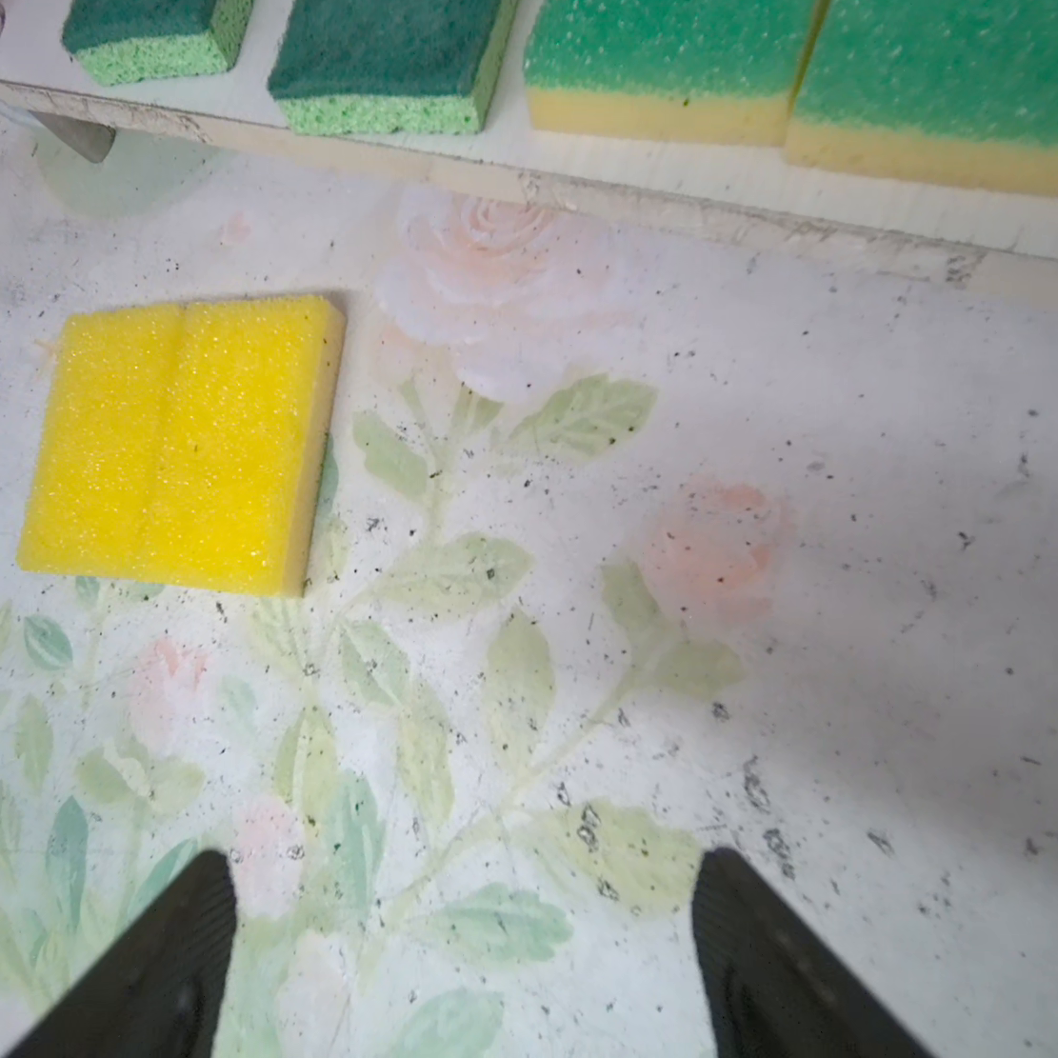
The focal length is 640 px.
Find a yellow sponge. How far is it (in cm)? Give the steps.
Pixel: (187, 421)
Edges: (158, 582), (204, 303)
Span in the image = √((204 - 158)² + (582 - 303)²) = 283 px
Physical span ≈ 11.4 cm
Depth = focal length · physical span / span in the image = 640 · 11.4 / 283 = 25.8 cm
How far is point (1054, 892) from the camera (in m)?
0.17
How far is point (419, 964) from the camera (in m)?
0.21
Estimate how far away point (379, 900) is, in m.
0.22
